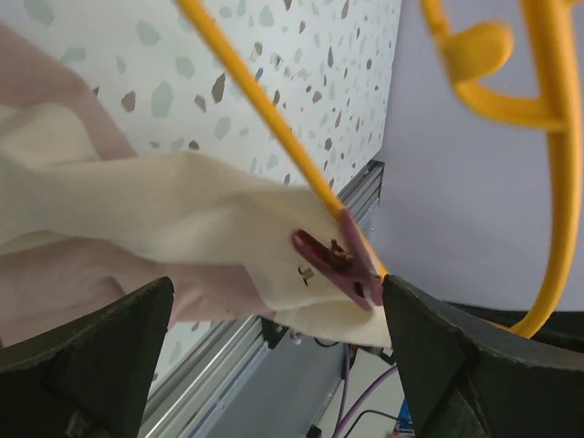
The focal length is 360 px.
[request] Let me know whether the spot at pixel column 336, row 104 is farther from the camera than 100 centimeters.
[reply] no
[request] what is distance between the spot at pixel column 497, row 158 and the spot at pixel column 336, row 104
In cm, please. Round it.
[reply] 32 centimeters
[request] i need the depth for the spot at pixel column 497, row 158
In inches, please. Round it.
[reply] 22 inches
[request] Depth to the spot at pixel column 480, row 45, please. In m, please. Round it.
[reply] 0.08 meters
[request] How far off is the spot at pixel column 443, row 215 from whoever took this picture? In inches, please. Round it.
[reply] 26 inches
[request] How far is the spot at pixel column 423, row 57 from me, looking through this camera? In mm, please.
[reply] 549 millimeters
